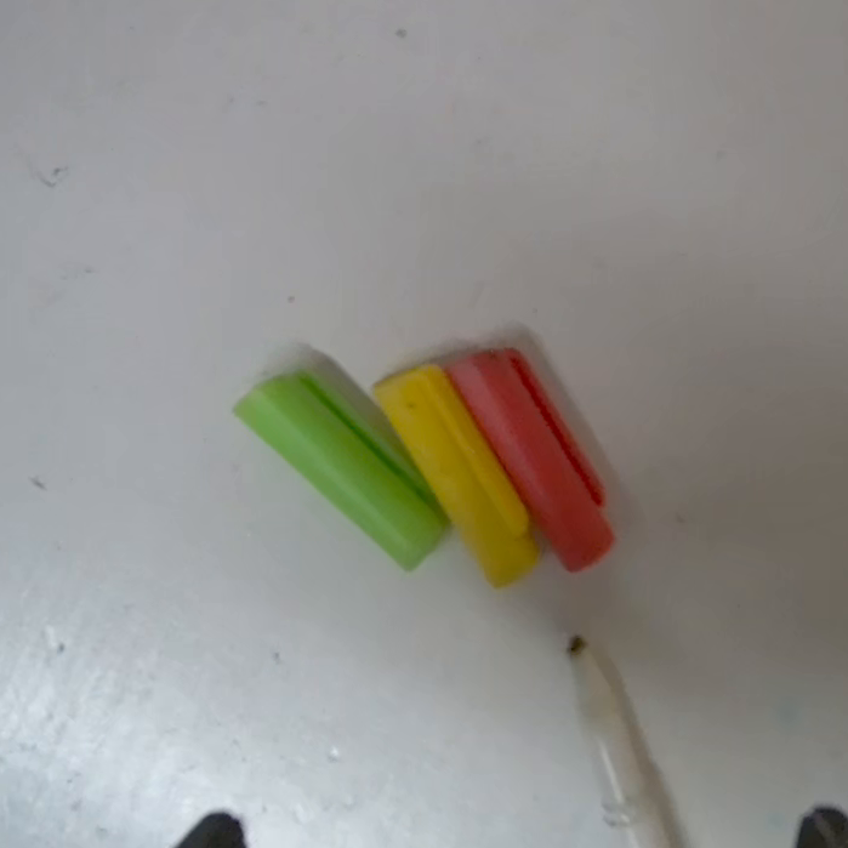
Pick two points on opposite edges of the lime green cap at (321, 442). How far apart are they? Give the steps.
Physical size ≈ 4.2 cm
Edge pixels: (260, 382), (431, 551)
Size in the image = √((431 - 260)² + (551 - 382)²) = 240 px
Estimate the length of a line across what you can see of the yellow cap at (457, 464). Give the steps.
Physical size ≈ 4.1 cm
Edge pixels: (403, 372), (524, 577)
Size in the image = √((524 - 403)² + (577 - 372)²) = 238 px
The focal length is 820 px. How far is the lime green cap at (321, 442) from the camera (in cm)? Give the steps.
Distance from the camera = focal length × physical size / size in the image = 820 × 4.2 / 240 = 14.3 cm
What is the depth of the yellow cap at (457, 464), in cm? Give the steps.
Distance from the camera = focal length × physical size / size in the image = 820 × 4.1 / 238 = 14.1 cm
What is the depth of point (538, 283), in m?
0.157
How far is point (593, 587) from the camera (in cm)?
15.6
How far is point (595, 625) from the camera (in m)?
0.156
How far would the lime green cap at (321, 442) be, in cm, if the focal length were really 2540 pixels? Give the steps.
Distance from the camera = focal length × physical size / size in the image = 2540 × 4.2 / 240 = 44.5 cm
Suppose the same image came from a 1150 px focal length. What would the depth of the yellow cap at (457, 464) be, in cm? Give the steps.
Distance from the camera = focal length × physical size / size in the image = 1150 × 4.1 / 238 = 19.8 cm
